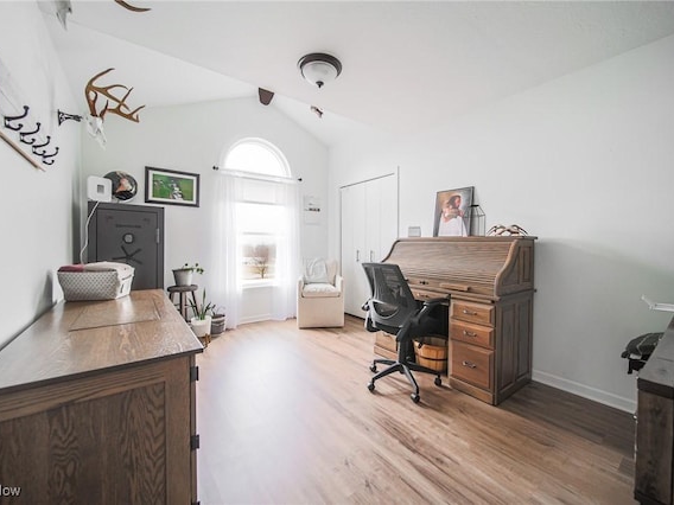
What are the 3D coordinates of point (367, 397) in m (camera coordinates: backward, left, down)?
(-2.22, -0.23, 1.13)

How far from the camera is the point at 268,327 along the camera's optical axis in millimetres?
4097

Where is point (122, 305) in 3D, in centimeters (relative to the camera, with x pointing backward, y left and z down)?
(-176, 133, 33)

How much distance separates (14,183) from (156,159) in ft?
9.02

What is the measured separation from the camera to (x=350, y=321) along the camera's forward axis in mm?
4365

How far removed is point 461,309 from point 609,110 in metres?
1.84

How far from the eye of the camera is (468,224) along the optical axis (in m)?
2.93

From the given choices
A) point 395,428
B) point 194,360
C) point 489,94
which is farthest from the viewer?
point 489,94

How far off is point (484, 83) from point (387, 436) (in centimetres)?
285

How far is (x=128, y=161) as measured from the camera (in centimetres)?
342

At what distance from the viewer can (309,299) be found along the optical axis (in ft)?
13.1

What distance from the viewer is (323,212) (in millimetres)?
5029

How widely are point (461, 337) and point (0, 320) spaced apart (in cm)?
263

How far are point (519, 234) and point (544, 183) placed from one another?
0.47 m

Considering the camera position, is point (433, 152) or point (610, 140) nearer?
point (610, 140)

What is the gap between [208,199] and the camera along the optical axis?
13.0 ft

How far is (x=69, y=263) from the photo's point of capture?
2366 mm

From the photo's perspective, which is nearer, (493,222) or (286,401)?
(286,401)

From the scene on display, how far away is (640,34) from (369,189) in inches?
112

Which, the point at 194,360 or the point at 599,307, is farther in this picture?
the point at 599,307

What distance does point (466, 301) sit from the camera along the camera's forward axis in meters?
2.32

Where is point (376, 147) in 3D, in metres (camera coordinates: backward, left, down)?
(-4.15, -0.57, -1.52)

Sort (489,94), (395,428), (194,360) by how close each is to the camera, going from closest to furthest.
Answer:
(194,360) → (395,428) → (489,94)
